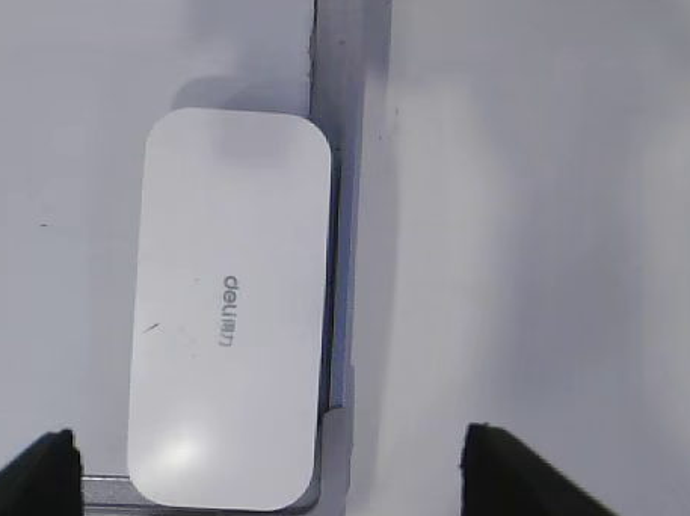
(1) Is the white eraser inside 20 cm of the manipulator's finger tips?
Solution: Yes
